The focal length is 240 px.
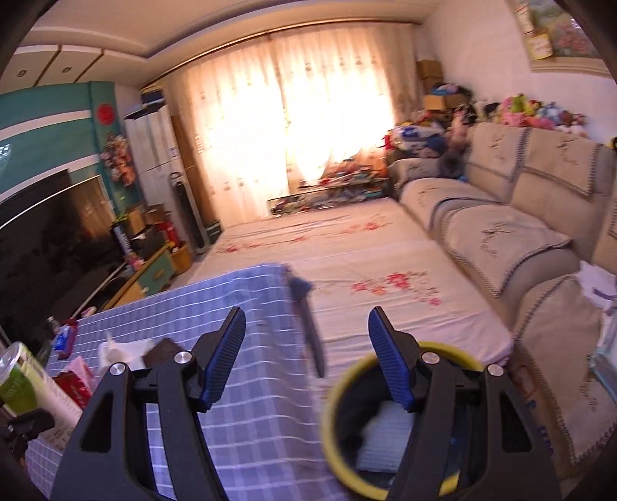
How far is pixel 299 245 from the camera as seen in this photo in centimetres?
176.9

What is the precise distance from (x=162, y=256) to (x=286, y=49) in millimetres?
2542

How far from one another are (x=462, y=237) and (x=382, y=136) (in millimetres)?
1873

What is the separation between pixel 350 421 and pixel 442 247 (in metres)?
1.326

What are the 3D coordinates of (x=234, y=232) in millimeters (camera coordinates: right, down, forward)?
(-764, -214, 2427)

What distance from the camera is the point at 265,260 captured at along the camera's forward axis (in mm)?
1661

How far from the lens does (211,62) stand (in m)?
1.937

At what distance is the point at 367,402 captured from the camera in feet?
1.055

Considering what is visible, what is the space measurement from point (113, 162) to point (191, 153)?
1015 millimetres

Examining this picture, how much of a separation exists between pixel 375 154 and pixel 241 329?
2.780 m

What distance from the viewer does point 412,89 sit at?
206.3cm

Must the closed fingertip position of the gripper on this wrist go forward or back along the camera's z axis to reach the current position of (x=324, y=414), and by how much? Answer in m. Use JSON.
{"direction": "forward", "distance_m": 0.114}

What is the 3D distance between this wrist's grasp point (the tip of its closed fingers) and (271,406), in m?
0.174

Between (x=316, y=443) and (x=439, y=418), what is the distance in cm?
24.3

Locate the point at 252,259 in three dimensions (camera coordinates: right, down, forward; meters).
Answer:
(-0.399, 0.055, 1.722)

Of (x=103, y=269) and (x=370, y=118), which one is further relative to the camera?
(x=370, y=118)

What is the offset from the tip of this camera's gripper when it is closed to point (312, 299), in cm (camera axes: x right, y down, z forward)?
(2.9, 20.1, 105.1)

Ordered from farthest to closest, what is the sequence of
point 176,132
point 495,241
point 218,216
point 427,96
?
point 218,216 → point 176,132 → point 427,96 → point 495,241

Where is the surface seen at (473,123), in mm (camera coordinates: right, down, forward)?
(1503, -1162, 1496)

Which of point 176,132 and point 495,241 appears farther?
point 176,132

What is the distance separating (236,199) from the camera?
2.737m

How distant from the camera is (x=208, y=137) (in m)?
2.400

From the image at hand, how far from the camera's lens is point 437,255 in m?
1.266

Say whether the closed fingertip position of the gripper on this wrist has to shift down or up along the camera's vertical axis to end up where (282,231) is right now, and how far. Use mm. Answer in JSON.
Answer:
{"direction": "up", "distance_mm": 220}

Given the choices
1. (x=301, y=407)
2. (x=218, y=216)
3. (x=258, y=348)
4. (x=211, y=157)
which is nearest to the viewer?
(x=301, y=407)

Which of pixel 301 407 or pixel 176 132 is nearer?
pixel 301 407

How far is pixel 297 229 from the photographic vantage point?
2.065 metres
